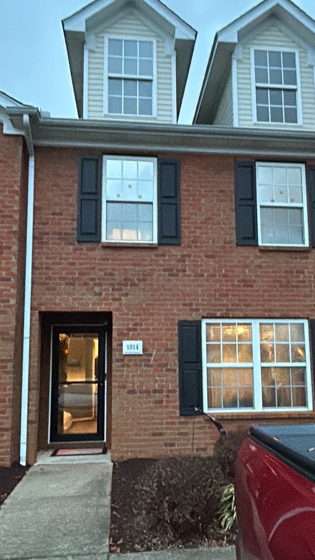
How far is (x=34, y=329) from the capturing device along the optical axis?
8436mm

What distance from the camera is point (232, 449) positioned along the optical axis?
619 centimetres

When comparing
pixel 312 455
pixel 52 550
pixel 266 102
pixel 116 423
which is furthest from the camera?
pixel 266 102

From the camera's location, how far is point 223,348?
28.3 feet

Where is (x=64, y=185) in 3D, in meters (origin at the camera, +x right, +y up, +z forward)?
(-1.56, 1.58, 8.84)

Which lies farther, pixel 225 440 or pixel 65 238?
pixel 65 238

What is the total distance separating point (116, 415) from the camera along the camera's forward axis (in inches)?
321

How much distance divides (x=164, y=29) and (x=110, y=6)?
1080 mm

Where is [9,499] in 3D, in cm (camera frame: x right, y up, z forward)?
(-181, -269, 626)

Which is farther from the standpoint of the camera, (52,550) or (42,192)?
(42,192)

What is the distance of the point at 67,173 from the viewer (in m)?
8.88

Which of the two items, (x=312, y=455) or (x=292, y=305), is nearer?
(x=312, y=455)

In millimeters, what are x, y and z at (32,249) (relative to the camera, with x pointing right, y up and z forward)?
(-2052, 497, 8587)

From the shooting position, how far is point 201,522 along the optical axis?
4.88 m

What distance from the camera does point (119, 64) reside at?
9.98 m

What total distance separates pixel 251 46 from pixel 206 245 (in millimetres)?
4429

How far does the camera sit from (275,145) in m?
9.05

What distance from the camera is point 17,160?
857cm

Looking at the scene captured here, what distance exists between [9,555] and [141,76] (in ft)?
27.3

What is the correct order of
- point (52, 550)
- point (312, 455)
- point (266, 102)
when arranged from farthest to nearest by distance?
point (266, 102) → point (52, 550) → point (312, 455)

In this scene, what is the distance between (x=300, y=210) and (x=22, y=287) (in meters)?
4.98

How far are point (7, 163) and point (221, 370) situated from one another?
491 cm

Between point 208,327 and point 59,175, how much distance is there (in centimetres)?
360
